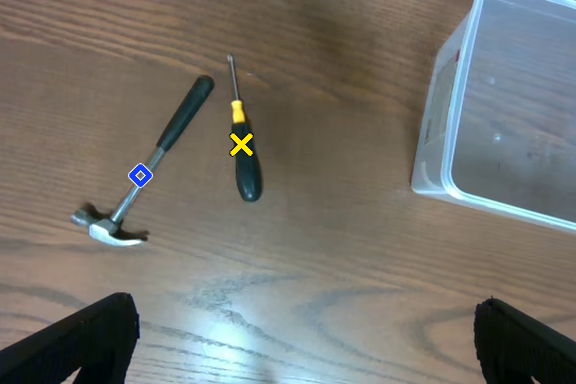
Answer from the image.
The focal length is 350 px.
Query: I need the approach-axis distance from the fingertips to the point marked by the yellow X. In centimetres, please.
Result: 24.9 centimetres.
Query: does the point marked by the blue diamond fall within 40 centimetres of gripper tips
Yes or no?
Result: Yes.
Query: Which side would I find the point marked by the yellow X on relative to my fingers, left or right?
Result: Left.
